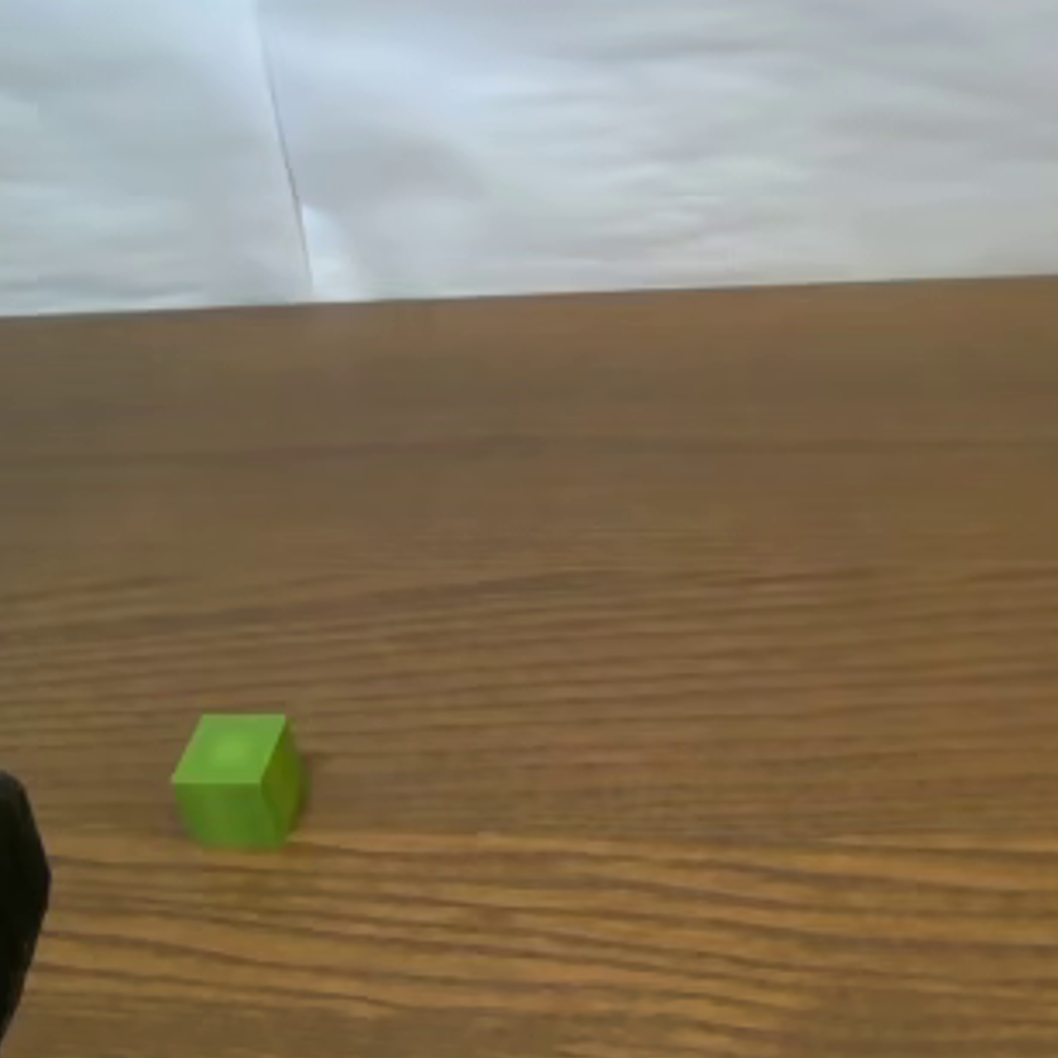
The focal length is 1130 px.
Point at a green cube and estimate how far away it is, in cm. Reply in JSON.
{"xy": [238, 774], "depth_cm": 30.9}
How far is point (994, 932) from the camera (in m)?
0.279
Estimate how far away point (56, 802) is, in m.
0.339
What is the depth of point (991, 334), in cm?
55.9
